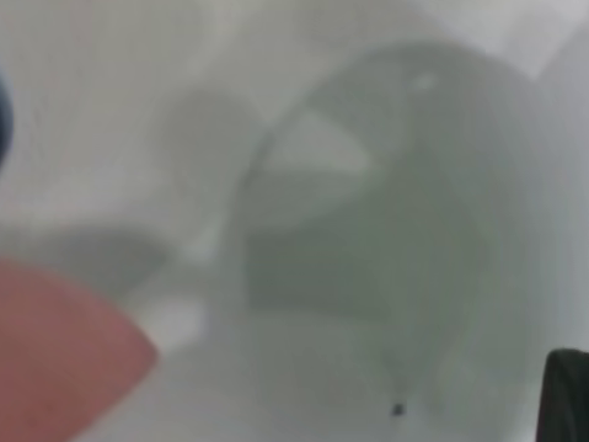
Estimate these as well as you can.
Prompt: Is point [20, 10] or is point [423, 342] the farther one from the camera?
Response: Point [423, 342].

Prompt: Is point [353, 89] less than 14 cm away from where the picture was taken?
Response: No.

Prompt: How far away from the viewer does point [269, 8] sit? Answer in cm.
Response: 25.1 cm.

